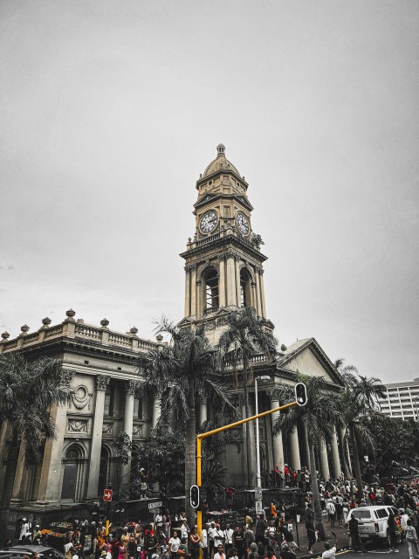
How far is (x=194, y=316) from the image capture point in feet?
173

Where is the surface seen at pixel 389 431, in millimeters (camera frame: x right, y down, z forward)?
(21060, 17694, 48656)

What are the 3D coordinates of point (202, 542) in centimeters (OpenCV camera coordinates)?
(-26, 1038, 1642)

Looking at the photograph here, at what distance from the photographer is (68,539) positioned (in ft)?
64.3

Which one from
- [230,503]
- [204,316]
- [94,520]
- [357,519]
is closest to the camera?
[357,519]

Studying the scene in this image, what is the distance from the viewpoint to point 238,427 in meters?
39.2

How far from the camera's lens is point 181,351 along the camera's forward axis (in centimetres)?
2308

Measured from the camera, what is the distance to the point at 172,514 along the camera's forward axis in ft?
90.4

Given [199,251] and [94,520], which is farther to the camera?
[199,251]

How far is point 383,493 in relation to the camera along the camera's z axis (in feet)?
107

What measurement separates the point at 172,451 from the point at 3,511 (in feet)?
38.1

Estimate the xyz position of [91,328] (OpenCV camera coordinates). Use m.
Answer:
(-9.43, 3.93, 33.22)

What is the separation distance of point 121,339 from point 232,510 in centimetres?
1561

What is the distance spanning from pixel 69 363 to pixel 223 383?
640 inches

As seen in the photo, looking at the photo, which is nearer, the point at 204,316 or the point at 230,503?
the point at 230,503

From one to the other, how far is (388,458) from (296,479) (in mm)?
24553

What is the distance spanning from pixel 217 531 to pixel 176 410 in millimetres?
6258

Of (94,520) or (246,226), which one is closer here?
(94,520)

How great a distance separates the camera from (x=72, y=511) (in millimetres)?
26422

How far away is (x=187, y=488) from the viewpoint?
2120 centimetres

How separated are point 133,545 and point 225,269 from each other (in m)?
36.9

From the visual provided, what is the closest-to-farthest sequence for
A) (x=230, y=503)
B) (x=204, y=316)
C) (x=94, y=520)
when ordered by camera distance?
(x=94, y=520), (x=230, y=503), (x=204, y=316)

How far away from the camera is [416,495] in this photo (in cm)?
2825
